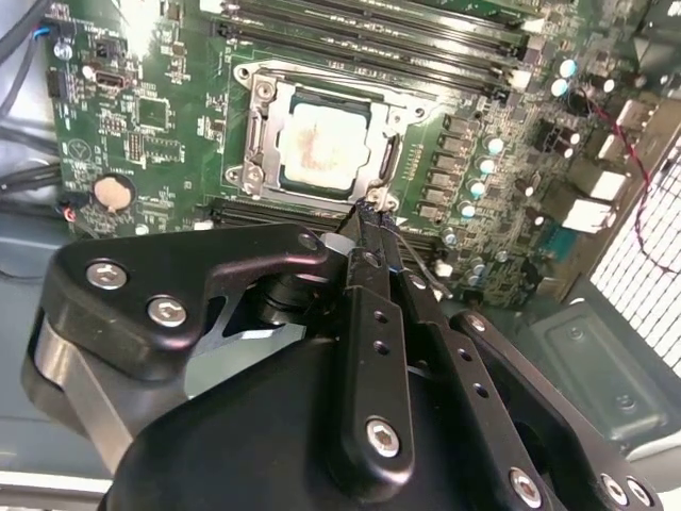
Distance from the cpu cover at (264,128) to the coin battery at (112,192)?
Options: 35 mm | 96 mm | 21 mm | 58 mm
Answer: 96 mm
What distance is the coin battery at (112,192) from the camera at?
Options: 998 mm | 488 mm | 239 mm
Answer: 239 mm
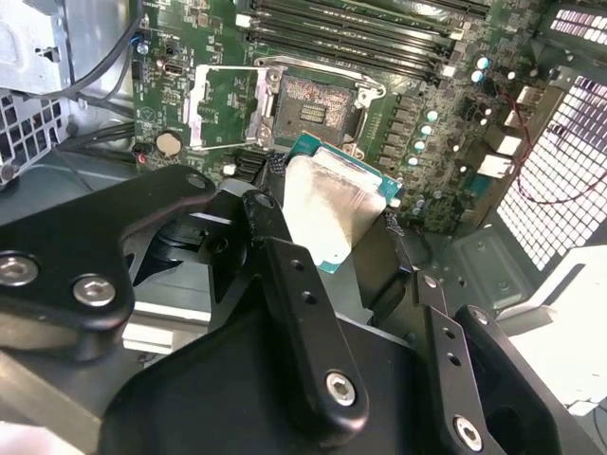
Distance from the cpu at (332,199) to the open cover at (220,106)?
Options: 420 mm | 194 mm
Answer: 194 mm
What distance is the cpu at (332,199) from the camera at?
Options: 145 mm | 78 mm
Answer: 145 mm
